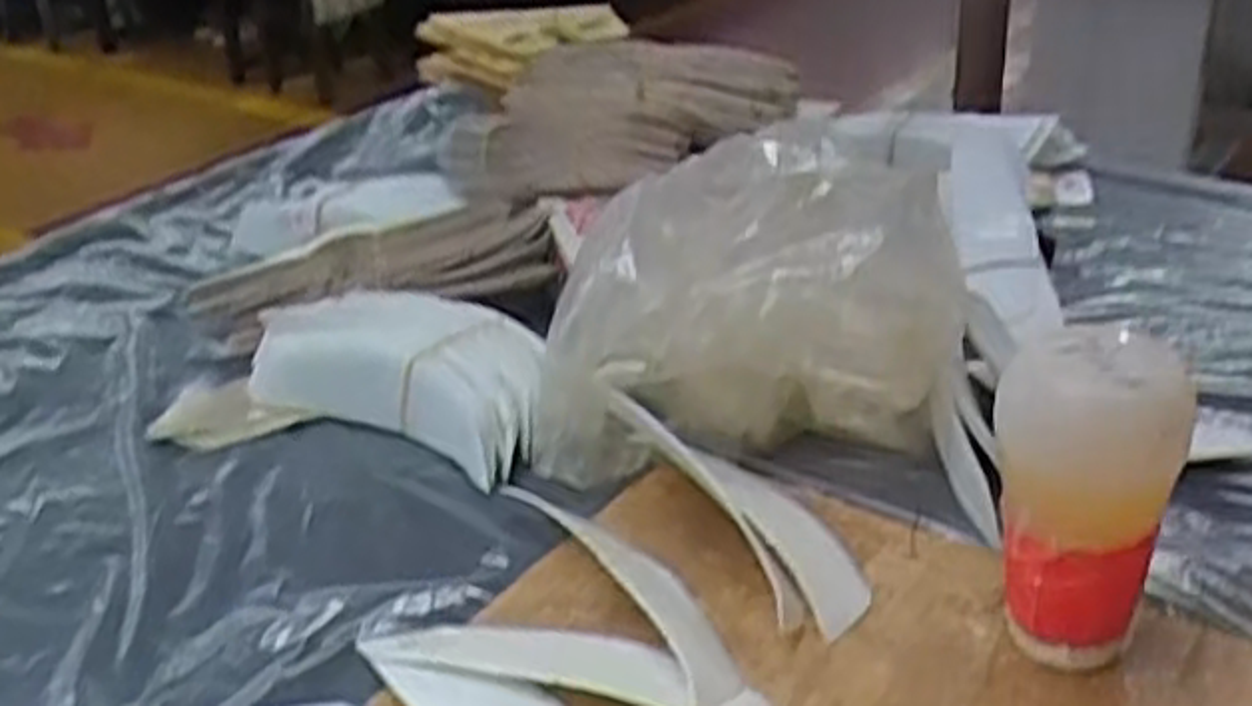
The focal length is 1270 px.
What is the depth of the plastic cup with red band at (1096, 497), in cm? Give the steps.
Opposite edges: (1089, 325), (1089, 669)
True span ≈ 12.7 cm
Span in the image = 669 - 325 = 344 px
Depth = focal length * true span / span in the image = 1270 * 12.7 / 344 = 46.9 cm
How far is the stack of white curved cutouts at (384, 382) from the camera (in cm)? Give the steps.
Opposite edges: (261, 315), (532, 421)
True span ≈ 15.5 cm
Span in the image = sqrt((532 - 261)^2 + (421 - 315)^2) = 291 px
Depth = focal length * true span / span in the image = 1270 * 15.5 / 291 = 67.6 cm
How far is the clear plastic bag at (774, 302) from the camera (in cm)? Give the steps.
Opposite edges: (552, 316), (964, 316)
True span ≈ 19.8 cm
Span in the image = 964 - 552 = 412 px
Depth = focal length * true span / span in the image = 1270 * 19.8 / 412 = 61.0 cm
